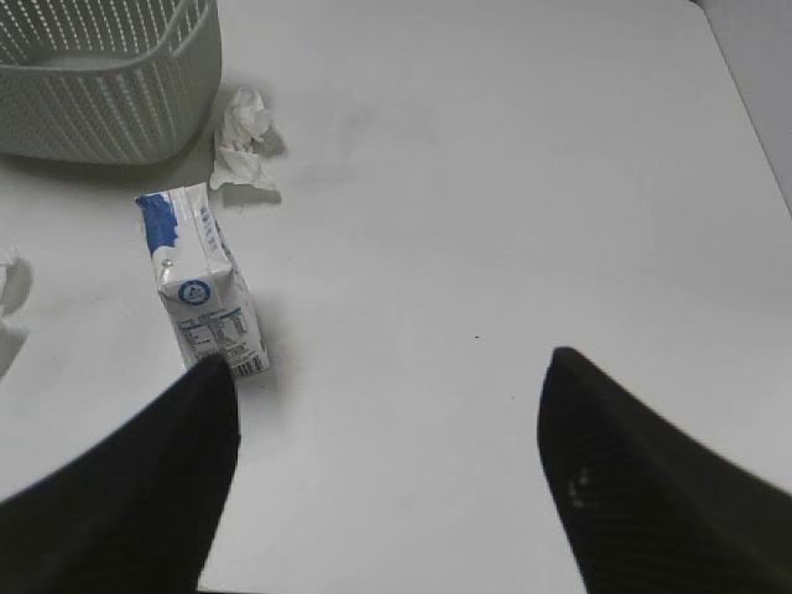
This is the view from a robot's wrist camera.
To have my jaws aim straight at the basket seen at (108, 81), which way in my camera view: up or down?
=> up
Which way is the basket from the fingertips, left or right, and how far? [millimetres]
=> 162 left
How far must the jaws travel forward to reach the level of the basket? [millimetres] Digits only.
=> 281
